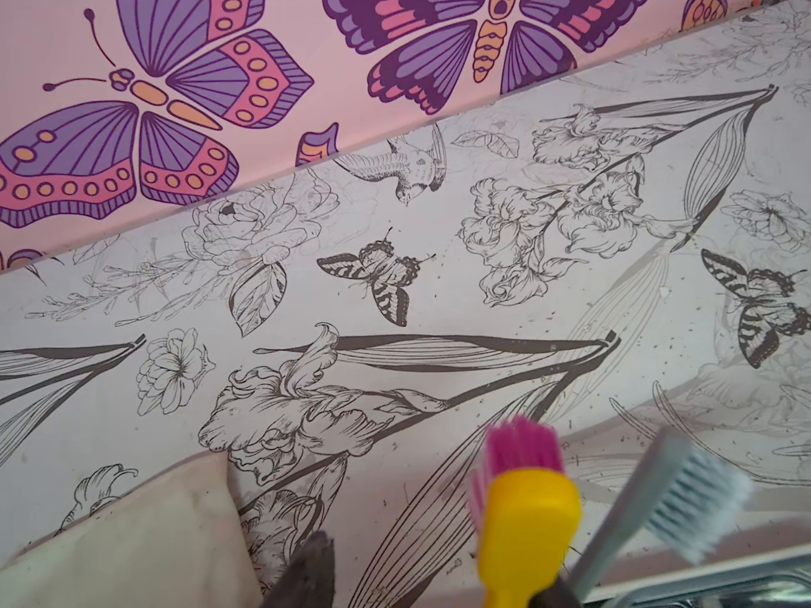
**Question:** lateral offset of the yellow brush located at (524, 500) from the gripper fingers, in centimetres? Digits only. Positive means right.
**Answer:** 1.3

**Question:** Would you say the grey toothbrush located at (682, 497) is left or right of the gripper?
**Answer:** right

